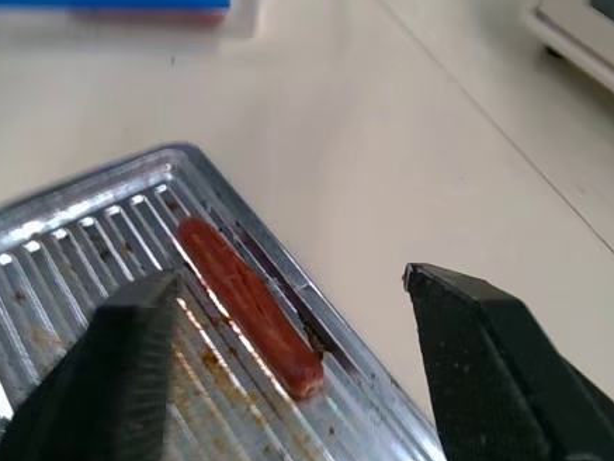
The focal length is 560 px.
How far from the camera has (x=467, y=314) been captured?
0.078m

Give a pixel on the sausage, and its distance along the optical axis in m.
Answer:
(247, 304), 0.214 m

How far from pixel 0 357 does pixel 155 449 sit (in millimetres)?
147

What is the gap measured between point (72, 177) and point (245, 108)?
0.310 feet

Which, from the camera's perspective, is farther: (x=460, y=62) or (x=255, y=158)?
(x=460, y=62)

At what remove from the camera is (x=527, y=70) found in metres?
0.332

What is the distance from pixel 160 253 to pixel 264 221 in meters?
0.048

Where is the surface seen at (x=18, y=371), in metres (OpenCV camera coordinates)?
(-0.104, 0.051, 0.192)

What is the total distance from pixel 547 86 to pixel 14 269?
0.294 metres

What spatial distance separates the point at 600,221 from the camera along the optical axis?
27.3 cm

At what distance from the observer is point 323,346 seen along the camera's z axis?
212mm

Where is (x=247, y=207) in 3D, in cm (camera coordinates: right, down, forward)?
(-2.6, -1.0, 24.2)

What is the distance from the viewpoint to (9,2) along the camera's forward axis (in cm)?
26.8

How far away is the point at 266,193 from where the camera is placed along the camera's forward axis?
0.838ft

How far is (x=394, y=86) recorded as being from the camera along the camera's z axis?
31.2 centimetres

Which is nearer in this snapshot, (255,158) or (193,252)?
(193,252)

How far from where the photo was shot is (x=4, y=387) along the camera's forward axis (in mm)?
187

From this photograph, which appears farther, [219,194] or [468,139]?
[468,139]
